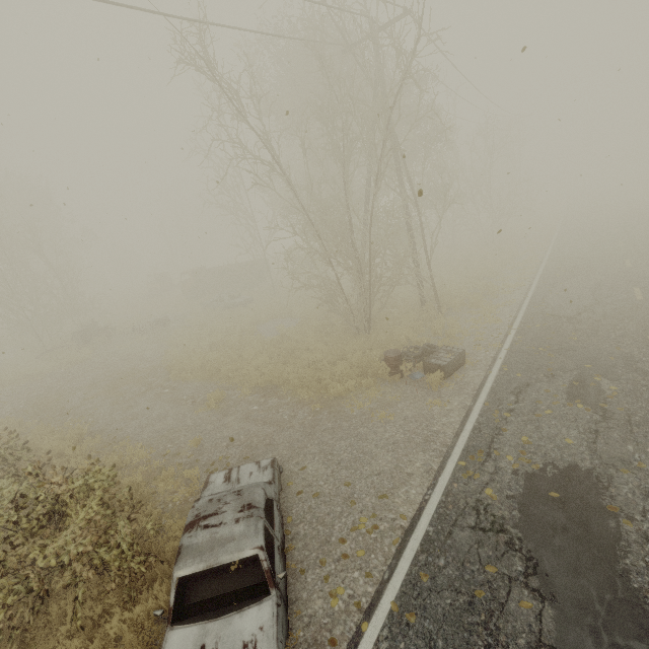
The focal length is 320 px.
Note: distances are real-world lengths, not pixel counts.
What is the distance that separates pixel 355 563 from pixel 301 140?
37.8 feet

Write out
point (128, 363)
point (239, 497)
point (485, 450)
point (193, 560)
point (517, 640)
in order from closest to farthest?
point (517, 640) < point (193, 560) < point (239, 497) < point (485, 450) < point (128, 363)

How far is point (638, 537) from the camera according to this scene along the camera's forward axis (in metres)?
4.80

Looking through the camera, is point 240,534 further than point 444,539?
No

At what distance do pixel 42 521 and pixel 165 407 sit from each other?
6.89 metres

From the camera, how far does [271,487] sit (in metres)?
6.41

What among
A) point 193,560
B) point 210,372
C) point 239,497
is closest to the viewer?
point 193,560

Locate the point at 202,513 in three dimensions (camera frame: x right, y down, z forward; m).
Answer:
(-2.09, 3.23, 5.54)

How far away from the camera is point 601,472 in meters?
5.91

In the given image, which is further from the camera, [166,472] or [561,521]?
[166,472]

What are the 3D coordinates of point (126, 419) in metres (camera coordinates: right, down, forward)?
(-7.35, 3.52, 12.03)

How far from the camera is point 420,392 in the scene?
384 inches

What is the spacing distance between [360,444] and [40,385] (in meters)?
18.3

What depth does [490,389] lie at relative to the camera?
29.5 feet

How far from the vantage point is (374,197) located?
11.4m

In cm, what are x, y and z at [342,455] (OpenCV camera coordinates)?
(43, 320, 792)

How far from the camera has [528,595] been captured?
4.43 metres

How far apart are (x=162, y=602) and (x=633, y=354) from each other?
12.4m

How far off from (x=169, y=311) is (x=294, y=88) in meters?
19.9

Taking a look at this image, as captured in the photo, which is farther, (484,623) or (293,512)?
(293,512)

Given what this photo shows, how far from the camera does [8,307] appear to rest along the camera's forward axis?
20.5m

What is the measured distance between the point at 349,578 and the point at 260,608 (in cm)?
153
